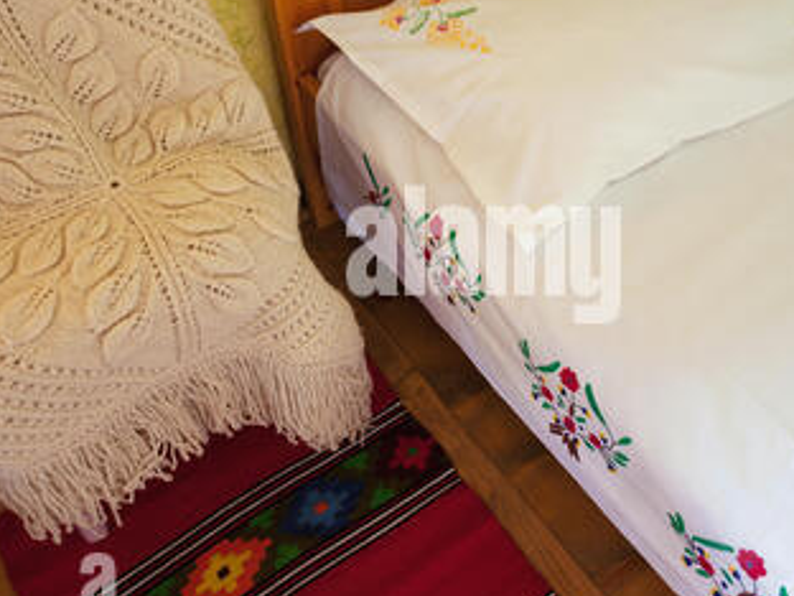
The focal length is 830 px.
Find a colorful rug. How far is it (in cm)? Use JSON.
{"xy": [293, 553], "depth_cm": 103.4}
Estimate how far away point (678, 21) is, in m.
0.994
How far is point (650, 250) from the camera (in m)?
0.897
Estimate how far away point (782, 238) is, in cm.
91.1
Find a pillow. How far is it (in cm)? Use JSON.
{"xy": [606, 52], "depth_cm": 95.5}
